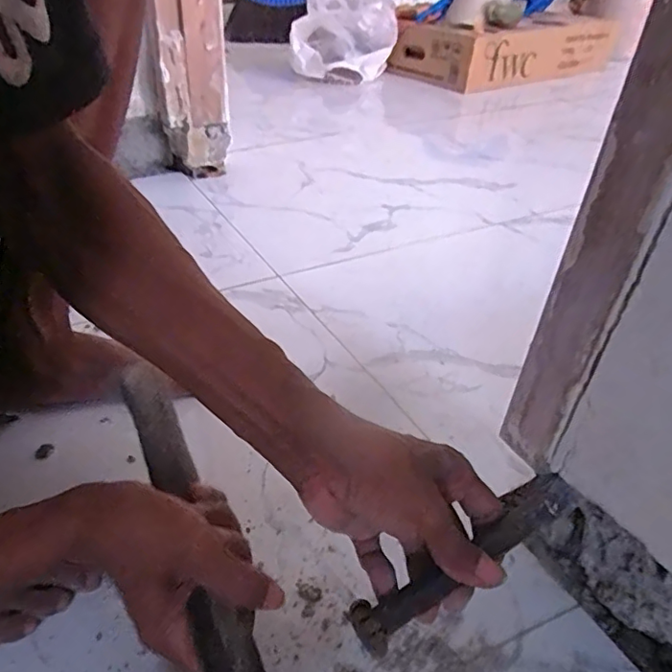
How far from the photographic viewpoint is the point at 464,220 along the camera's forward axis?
92.0cm

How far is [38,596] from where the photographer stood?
332mm

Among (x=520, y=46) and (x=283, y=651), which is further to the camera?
(x=520, y=46)

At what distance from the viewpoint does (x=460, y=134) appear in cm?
139.5

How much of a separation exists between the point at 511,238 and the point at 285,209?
1.169 feet

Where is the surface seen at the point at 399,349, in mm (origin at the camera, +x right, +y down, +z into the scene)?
(67, 17, 616)

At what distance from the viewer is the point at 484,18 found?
1.667 meters

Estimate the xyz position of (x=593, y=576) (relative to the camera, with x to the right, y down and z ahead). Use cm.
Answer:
(17.0, 16.1, 37.2)

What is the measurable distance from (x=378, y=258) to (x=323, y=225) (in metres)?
0.130

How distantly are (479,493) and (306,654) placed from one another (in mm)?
152

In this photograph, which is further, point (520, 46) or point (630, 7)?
point (630, 7)

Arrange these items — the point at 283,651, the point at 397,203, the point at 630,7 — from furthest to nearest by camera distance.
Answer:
the point at 630,7, the point at 397,203, the point at 283,651

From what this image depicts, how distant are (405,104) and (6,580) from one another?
1.547 metres

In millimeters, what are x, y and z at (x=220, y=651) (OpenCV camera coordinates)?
(-62, 170, 275)

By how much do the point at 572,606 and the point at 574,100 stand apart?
156.4 cm

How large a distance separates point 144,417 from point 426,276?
0.484m

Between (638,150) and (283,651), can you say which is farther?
(283,651)

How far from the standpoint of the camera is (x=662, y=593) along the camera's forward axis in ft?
1.027

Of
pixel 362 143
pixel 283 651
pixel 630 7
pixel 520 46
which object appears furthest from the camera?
pixel 630 7

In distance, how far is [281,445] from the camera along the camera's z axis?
290mm

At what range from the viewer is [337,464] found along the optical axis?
0.914 feet

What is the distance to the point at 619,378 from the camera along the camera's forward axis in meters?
0.300

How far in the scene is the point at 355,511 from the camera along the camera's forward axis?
0.919 ft
